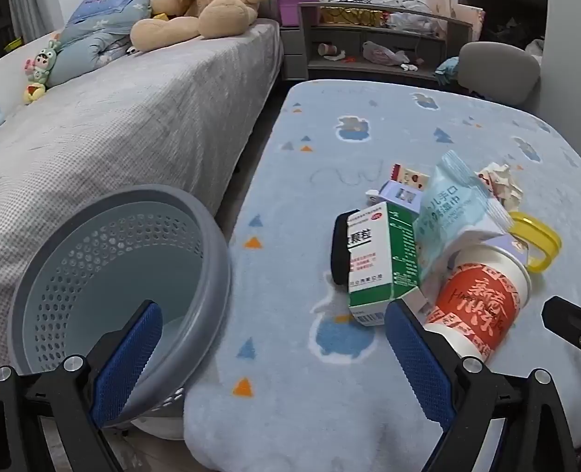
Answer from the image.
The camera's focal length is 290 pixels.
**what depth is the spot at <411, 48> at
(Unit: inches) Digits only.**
48.0

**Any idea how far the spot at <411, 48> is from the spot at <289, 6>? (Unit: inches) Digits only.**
27.6

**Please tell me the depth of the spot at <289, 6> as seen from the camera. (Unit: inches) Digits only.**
45.9

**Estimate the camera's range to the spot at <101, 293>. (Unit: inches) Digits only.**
13.4

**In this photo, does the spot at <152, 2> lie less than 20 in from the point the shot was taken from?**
No.

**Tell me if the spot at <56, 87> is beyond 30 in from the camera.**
Yes.

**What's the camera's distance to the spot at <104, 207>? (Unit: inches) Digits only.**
11.8

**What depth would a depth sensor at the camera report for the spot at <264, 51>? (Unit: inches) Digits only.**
43.0

